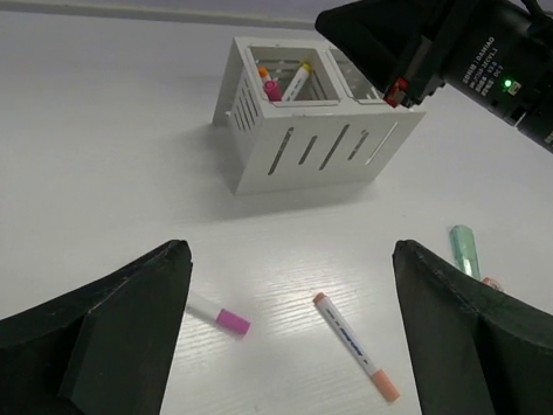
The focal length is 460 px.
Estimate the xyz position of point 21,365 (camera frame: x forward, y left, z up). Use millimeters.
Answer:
(67, 36, -22)

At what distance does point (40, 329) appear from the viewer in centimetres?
7.9

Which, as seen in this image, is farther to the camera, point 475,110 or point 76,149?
point 475,110

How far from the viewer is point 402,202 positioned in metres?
0.567

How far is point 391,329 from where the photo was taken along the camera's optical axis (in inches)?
18.28

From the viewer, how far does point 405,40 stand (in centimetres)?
27.8

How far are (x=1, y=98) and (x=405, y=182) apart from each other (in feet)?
1.545

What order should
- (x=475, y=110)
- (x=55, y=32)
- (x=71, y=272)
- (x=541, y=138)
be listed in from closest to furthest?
(x=541, y=138) < (x=71, y=272) < (x=55, y=32) < (x=475, y=110)

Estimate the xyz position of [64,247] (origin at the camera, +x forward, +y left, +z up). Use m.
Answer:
(0.423, 0.189, -0.035)

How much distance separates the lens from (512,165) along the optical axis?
673mm

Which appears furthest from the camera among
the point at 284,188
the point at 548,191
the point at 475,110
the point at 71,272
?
the point at 475,110

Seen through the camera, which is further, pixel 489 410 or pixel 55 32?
pixel 55 32

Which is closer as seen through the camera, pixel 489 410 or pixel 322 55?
pixel 489 410

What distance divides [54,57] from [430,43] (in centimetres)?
45.9

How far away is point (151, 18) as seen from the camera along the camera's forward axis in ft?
2.150

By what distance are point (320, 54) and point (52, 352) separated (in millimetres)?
443

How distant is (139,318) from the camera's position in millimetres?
110

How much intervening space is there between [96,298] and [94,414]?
22 millimetres

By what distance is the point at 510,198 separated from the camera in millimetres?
630

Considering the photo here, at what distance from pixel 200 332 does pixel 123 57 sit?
1.170ft

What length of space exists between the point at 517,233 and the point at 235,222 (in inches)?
15.13

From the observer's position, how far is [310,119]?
425 millimetres

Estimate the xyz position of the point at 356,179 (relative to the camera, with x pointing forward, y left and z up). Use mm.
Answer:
(557, -98, 35)
